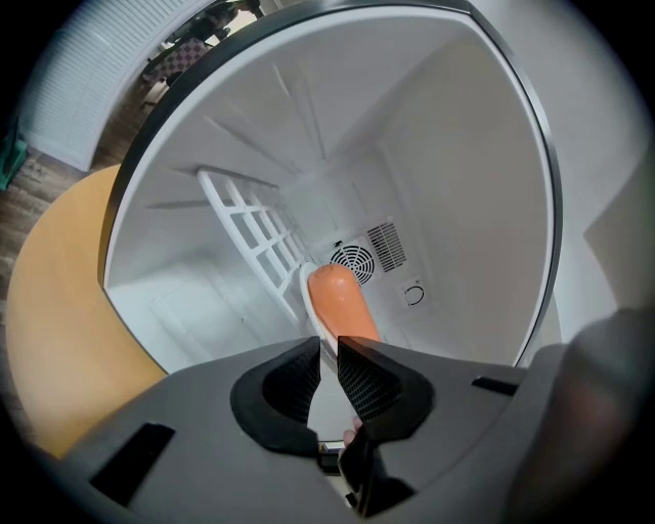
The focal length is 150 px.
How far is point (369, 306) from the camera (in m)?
0.30
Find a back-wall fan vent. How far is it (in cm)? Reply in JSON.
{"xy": [357, 262], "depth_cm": 26.0}
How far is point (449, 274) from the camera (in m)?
0.20
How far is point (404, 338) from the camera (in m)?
0.27
